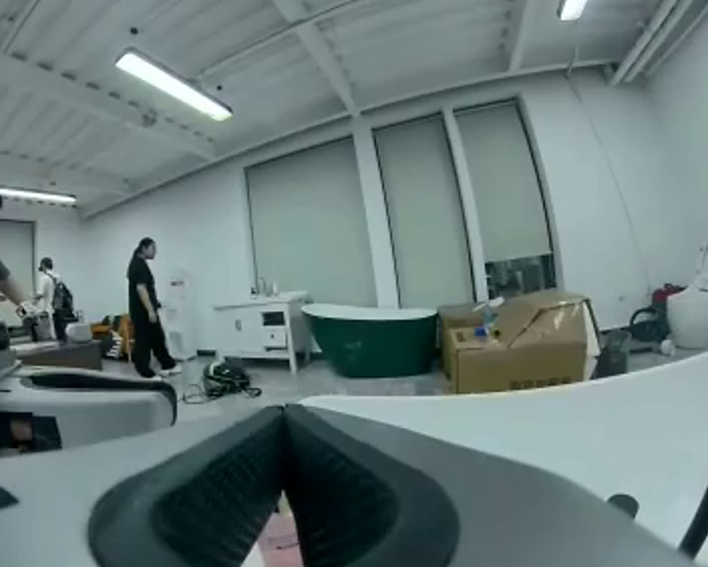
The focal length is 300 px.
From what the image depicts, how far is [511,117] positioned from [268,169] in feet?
9.91

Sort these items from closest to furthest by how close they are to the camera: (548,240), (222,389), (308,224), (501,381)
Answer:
(501,381) → (222,389) → (548,240) → (308,224)

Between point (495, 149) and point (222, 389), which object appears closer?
point (222, 389)

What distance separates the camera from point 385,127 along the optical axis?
3.39 m

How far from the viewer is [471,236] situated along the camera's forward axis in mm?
3156

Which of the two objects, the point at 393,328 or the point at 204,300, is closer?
the point at 393,328

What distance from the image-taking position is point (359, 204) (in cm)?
349.6

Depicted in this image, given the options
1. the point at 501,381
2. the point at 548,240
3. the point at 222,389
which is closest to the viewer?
the point at 501,381

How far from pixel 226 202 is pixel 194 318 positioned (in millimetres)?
1783

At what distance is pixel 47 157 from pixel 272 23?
3.52 m

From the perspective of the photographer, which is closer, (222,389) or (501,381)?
(501,381)

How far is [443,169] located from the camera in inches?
130.08

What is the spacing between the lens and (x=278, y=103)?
299.7cm

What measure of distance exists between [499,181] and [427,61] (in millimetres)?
1471

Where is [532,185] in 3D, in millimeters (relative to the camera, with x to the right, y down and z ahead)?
(1945, -991, 3070)

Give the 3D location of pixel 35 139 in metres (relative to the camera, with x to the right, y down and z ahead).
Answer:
(-3.642, -1.653, 2.075)

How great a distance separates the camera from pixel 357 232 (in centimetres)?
352.5

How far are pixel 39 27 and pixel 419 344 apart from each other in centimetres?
402.6

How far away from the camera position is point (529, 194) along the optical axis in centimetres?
308.0

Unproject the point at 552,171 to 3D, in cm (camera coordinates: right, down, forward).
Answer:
(209.4, -108.7, 288.2)

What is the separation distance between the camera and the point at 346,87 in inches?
107.88

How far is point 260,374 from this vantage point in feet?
10.24

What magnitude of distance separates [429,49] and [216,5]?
6.613 ft
